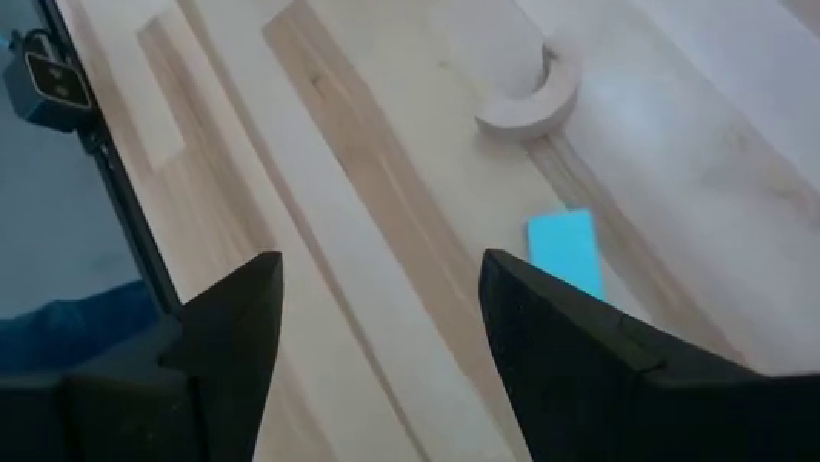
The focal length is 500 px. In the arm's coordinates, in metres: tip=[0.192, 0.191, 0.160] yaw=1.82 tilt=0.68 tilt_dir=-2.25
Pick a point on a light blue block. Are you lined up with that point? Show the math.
Light blue block: at (565, 256)
Going straight down, the gripper lands at: (498, 273)
Gap right in the image ≈ 0.033 m
Gap up in the image ≈ 0.009 m
Image right, in the arm's axes = (cos(yaw), sin(yaw)) = (cos(1.82), sin(1.82)) = (-0.247, 0.969)
Image up, in the arm's axes = (-sin(yaw), cos(yaw)) = (-0.969, -0.247)
Move = gap right × image right + gap up × image up = 0.033 × (-0.247, 0.969) + 0.009 × (-0.969, -0.247) = (-0.017, 0.030) m
New position = tip + move = (0.192, 0.191) + (-0.017, 0.030) = (0.175, 0.221) m
Length of the move = √((-0.017)² + 0.030²) = 0.034 m
Lined up (within 0.02 m)? 0.034 ≥ 0.02, so no
